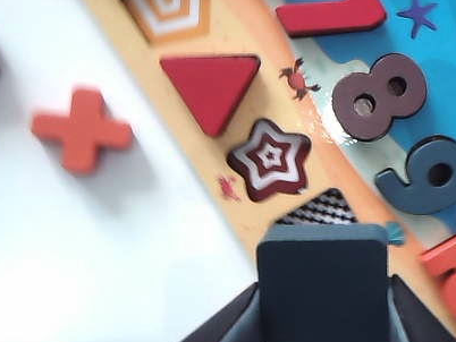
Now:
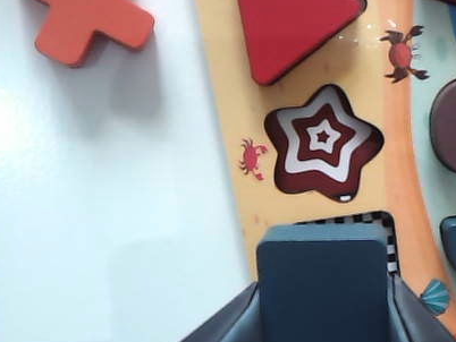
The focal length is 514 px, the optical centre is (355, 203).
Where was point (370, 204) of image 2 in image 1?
[320, 187]
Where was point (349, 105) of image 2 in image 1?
[278, 127]
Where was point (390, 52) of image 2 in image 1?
[289, 82]
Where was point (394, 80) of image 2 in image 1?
[299, 99]
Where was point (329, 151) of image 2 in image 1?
[278, 163]
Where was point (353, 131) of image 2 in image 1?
[288, 144]
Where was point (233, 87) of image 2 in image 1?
[197, 147]
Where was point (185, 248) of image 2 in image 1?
[208, 268]
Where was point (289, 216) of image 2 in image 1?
[269, 218]
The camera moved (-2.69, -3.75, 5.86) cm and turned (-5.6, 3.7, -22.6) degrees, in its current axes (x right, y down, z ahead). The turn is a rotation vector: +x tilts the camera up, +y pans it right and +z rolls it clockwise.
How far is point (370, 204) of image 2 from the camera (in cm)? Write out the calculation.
In image 1: (320, 187)
Lens distortion: small
Corrected for the turn = (320, 187) rotated by (5.6, -3.7, 22.6) degrees = (306, 118)
Disparity in y = 118 - 204 = -86 px
Pixels from centre = 118 - 203 = -85 px
Depth = (focal length * move down - pixels from centre * move ahead) / disparity = (514 * (-3.75) - (-85) * 5.86) / (-86) = (-1927.5 - (-498.1)) / (-86) = -1429.4 / (-86) = 16.6 cm
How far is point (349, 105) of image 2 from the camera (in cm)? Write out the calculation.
In image 1: (278, 127)
Lens distortion: small
Corrected for the turn = (278, 127) rotated by (5.6, -3.7, 22.6) degrees = (289, 44)
Disparity in y = 44 - 105 = -61 px
Pixels from centre = 44 - 203 = -159 px
Depth = (focal length * move down - pixels from centre * move ahead) / disparity = (514 * (-3.75) - (-159) * 5.86) / (-61) = (-1927.5 - (-931.74)) / (-61) = -995.76 / (-61) = 16.3 cm
